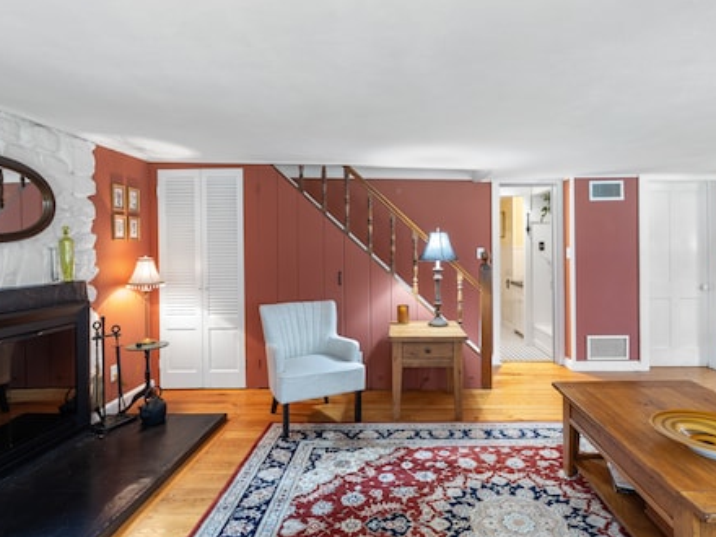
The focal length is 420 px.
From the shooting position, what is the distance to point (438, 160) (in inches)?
145

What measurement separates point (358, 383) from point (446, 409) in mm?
854

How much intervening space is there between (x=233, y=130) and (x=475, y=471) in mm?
2722

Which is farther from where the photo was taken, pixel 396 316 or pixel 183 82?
pixel 396 316

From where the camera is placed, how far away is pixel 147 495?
2.40 m

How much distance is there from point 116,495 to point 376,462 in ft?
4.69

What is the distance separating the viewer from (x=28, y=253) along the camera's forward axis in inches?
114

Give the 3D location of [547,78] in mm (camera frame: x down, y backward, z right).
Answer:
(-892, -1842, 898)

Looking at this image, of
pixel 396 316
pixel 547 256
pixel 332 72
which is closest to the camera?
pixel 332 72

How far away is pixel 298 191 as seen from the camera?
4.06 m

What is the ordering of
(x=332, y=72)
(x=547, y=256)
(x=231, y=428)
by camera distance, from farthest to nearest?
(x=547, y=256), (x=231, y=428), (x=332, y=72)

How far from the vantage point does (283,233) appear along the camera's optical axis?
4097mm

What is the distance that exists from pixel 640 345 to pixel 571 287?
983 millimetres

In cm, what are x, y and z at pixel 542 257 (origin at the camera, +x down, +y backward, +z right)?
(-14, -509, 238)

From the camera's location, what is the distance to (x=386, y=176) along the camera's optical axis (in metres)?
4.48

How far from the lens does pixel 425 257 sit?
3.67m

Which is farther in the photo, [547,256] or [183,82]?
[547,256]

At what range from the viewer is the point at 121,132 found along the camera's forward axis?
10.00 ft

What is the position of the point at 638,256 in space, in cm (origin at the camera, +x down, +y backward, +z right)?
(-14, -431, 311)

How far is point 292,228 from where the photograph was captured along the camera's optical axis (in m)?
4.09

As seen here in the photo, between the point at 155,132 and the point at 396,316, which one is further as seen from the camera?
the point at 396,316

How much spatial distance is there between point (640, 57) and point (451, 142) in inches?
59.4

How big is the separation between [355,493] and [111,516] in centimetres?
119
